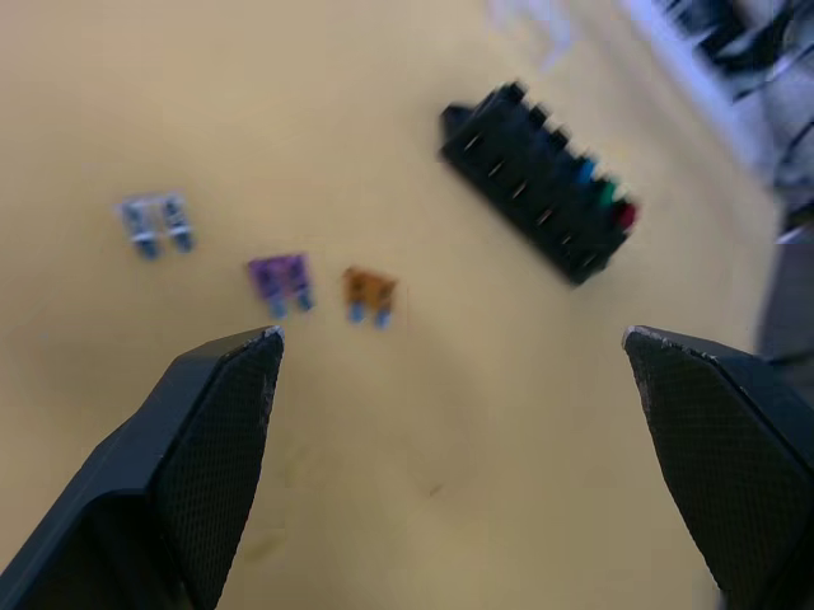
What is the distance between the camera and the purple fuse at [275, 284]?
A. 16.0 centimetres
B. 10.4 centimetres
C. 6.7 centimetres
A
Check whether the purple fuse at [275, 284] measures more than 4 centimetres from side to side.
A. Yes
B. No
B
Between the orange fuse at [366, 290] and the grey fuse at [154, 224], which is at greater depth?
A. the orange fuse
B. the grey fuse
A
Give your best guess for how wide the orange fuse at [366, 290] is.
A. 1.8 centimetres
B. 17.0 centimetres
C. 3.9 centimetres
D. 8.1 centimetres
A
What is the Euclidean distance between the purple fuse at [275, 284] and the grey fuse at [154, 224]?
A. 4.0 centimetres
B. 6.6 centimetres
A
